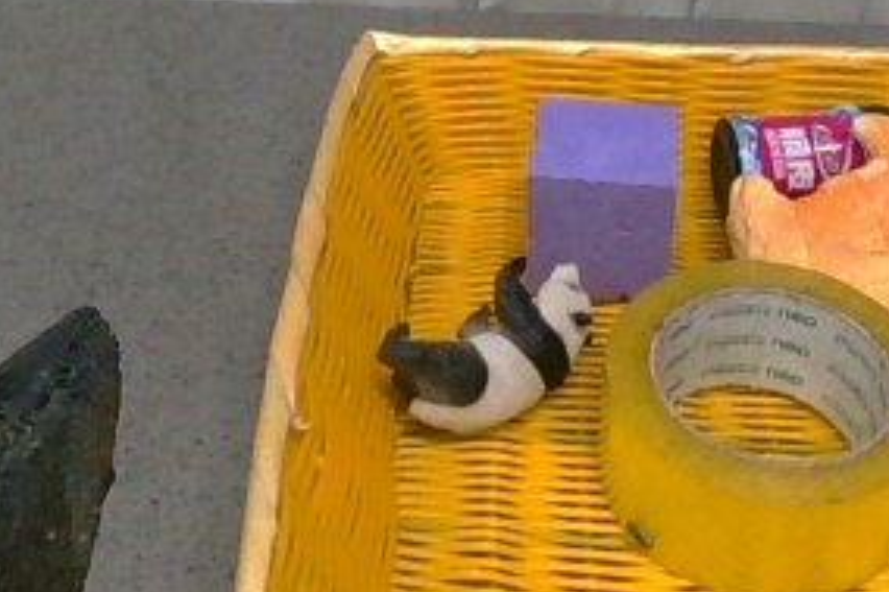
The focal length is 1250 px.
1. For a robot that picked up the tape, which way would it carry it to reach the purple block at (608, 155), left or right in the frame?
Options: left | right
left
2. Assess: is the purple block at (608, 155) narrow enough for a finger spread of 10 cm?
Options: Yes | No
Yes
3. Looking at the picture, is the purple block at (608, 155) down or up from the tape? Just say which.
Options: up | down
up
